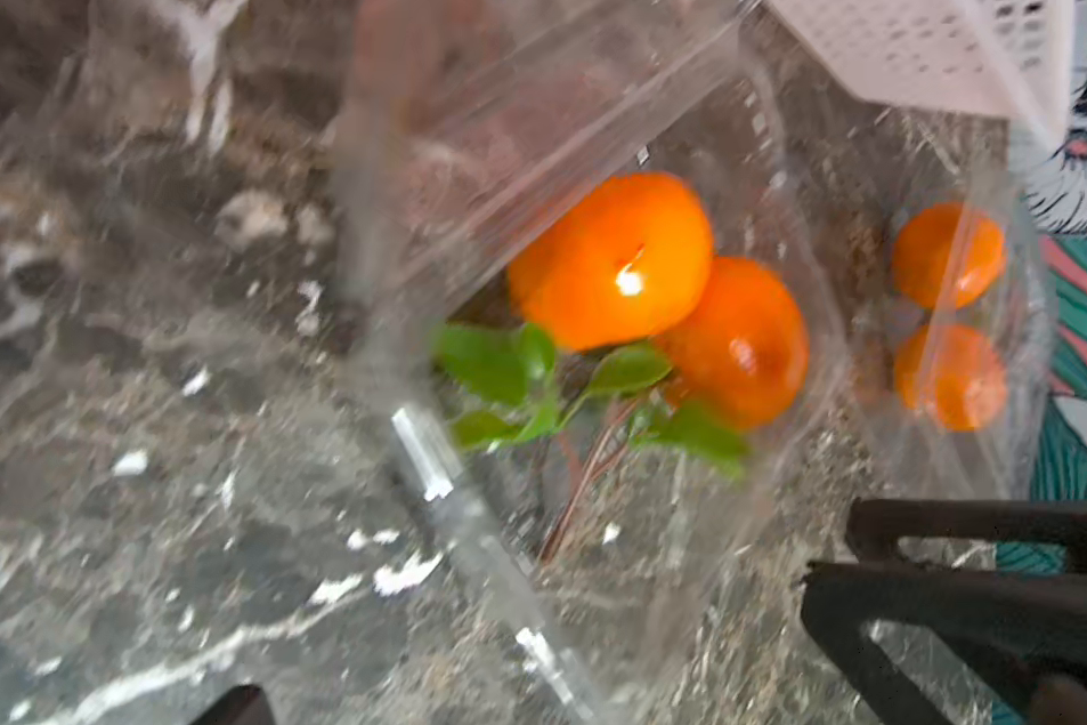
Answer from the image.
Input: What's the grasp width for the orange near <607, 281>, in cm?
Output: 5.7
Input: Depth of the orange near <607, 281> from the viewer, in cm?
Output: 21.5
